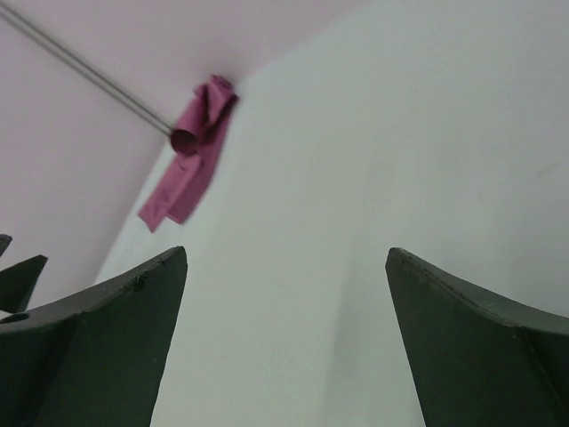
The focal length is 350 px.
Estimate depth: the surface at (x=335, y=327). 30.5cm
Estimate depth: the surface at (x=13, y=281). 44.3cm
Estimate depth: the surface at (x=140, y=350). 10.5cm
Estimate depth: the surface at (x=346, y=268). 33.2cm
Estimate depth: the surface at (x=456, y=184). 29.7cm
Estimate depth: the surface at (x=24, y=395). 6.2cm
